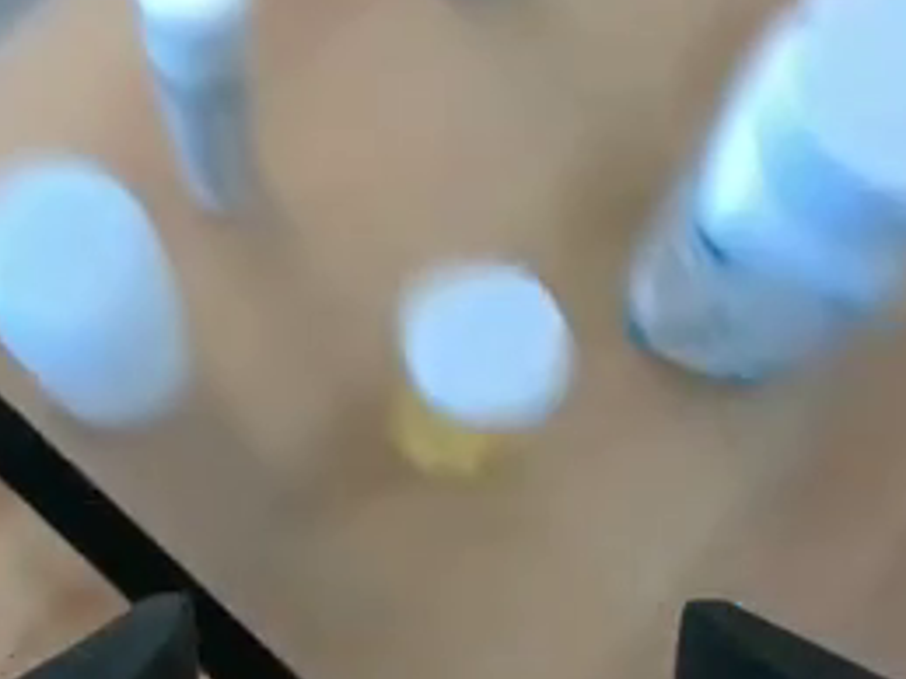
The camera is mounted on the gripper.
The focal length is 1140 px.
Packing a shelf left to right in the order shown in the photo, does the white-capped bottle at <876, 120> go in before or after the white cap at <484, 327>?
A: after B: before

A

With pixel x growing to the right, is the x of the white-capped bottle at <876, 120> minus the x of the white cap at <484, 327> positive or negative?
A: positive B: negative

A

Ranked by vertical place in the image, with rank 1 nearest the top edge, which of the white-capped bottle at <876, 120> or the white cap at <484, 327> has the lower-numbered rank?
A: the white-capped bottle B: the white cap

A

